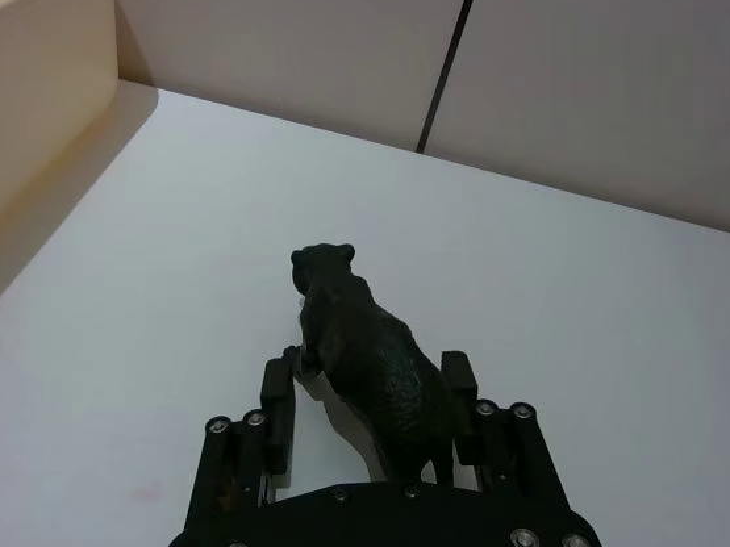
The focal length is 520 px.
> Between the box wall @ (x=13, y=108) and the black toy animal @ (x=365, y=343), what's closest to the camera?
the black toy animal
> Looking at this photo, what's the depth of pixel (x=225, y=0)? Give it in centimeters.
25.7 centimeters
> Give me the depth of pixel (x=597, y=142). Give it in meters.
0.280 meters
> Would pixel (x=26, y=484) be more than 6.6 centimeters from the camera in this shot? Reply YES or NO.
YES
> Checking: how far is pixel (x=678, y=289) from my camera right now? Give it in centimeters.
25.9 centimeters
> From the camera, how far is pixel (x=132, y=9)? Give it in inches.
10.5 inches
